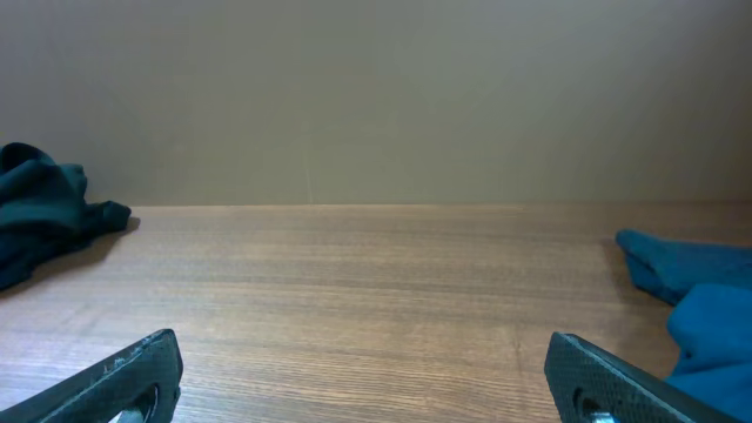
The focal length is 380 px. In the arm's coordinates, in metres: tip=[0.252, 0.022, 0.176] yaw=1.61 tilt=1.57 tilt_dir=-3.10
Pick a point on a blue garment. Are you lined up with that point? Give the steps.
Blue garment: at (696, 275)
Going straight down, the gripper lands: below the image
Error right in the image ≈ 0.275 m
Error up in the image ≈ 0.208 m
Image right, in the arm's axes = (cos(yaw), sin(yaw)) = (cos(1.61), sin(1.61)) = (-0.039, 0.999)
Image up, in the arm's axes = (-sin(yaw), cos(yaw)) = (-0.999, -0.039)
Move = error right * image right + error up * image up = 0.275 * (-0.039, 0.999) + 0.208 * (-0.999, -0.039) = (-0.219, 0.267) m
Goal = tip + move = (0.252, 0.022) + (-0.219, 0.267) = (0.033, 0.289) m
Distance to move = sqrt((-0.219)^2 + 0.267^2) = 0.345 m
Lined up (within 0.02 m)? 0.345 >= 0.02, so no
